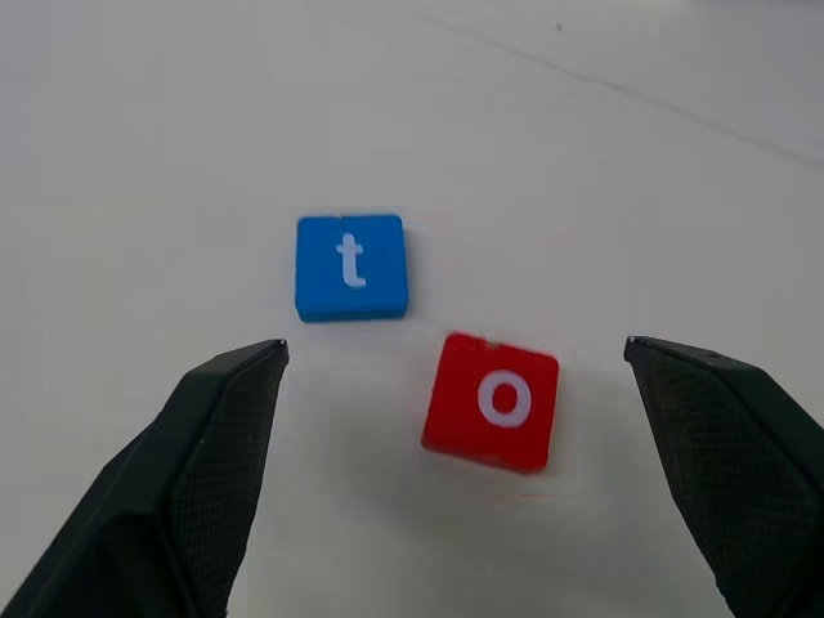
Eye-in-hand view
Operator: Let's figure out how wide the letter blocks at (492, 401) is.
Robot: about 31 mm
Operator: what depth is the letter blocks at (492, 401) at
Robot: about 129 mm
